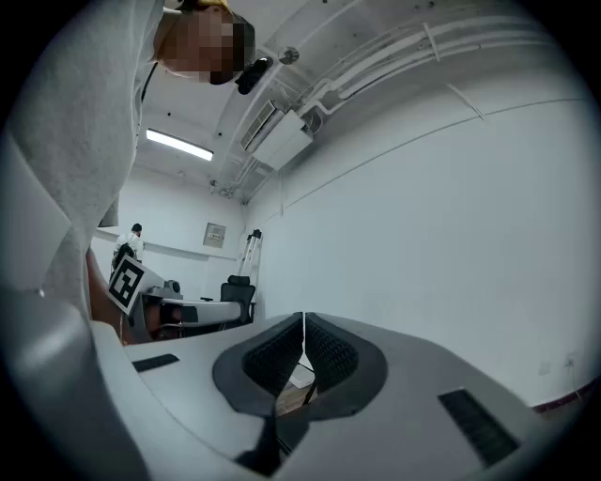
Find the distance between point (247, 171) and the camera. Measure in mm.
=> 2478 millimeters
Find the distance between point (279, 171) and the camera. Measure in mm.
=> 2362 millimeters
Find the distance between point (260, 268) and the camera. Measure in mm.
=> 2317 millimeters
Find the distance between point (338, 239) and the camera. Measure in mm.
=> 1280 millimeters
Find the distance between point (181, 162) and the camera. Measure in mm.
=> 2110 millimeters
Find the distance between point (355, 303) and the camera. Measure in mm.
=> 1020 millimeters
